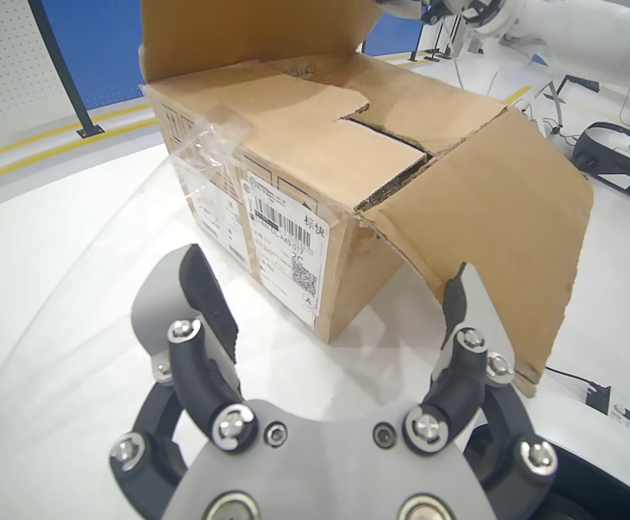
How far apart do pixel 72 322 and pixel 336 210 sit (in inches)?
11.19

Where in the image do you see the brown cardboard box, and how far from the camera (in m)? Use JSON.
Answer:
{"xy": [302, 145], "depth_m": 0.167}

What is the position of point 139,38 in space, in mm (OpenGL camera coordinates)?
(-1124, 1404, -1564)

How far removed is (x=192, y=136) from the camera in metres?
0.200

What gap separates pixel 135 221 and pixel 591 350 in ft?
5.057

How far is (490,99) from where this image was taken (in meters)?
0.280

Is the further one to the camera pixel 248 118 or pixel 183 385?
pixel 248 118

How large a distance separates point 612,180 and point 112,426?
3107 mm

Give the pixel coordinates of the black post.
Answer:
(55, 52)

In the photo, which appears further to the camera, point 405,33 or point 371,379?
point 405,33

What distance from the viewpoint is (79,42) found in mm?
1382

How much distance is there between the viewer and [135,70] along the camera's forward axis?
166.2cm

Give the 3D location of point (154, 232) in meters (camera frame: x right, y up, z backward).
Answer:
(-0.201, 0.035, -0.331)

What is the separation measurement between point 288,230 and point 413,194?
8.4 centimetres

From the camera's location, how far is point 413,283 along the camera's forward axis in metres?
0.297

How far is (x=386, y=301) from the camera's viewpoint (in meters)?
0.281

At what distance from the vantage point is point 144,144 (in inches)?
63.45

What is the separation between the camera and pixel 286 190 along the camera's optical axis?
15.7 centimetres

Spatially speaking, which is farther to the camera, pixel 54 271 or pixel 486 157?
pixel 54 271
